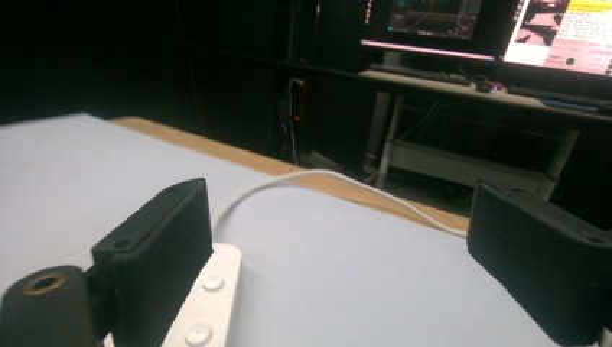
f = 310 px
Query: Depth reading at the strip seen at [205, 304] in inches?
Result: About 8.2 inches.
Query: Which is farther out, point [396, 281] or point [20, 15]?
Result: Point [20, 15].
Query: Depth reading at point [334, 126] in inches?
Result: About 85.7 inches.
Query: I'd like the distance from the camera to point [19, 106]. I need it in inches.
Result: About 34.7 inches.
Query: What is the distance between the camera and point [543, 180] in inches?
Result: About 59.7 inches.
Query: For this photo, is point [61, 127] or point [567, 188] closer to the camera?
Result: Point [61, 127].
